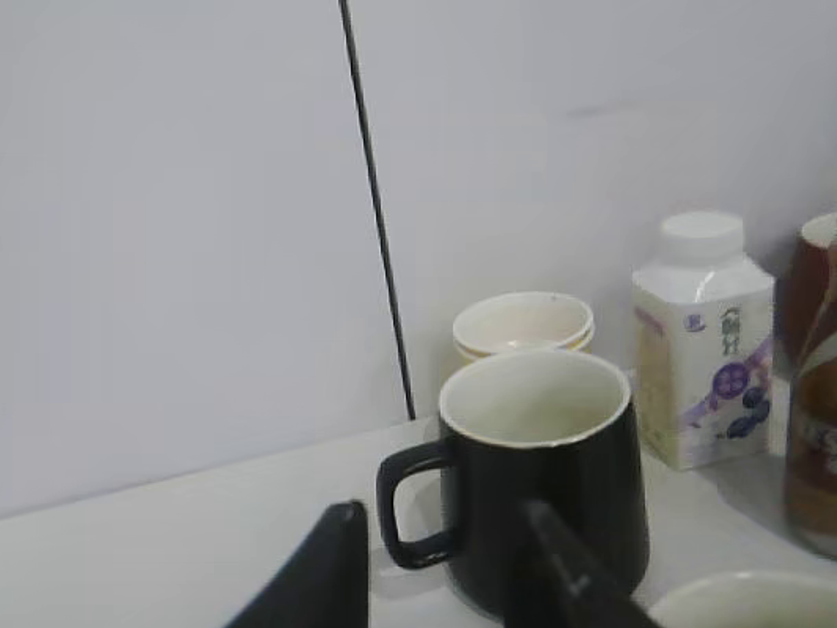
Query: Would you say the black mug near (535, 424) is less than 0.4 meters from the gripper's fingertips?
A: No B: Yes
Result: B
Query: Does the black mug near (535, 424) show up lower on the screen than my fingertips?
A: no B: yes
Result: A
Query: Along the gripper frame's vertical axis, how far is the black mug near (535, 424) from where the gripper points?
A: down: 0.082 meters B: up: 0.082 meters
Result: A
